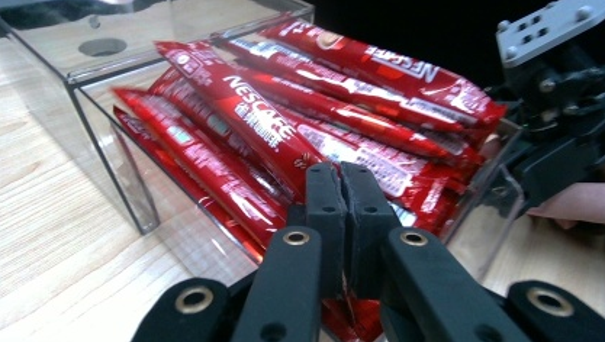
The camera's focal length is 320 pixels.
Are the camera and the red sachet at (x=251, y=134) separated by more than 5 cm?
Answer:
Yes
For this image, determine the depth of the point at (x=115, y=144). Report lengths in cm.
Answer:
Approx. 15.4 cm
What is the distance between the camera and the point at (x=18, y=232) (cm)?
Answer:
Approx. 19.6 cm
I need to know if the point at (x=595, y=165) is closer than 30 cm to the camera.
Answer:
Yes
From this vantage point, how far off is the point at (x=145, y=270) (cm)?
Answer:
Approx. 18.8 cm
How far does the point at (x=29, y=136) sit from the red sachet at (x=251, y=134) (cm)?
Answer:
Approx. 24.1 cm
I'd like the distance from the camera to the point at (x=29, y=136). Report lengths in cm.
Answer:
Approx. 25.5 cm
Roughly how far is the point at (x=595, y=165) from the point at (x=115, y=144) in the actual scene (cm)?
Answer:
Approx. 26.0 cm
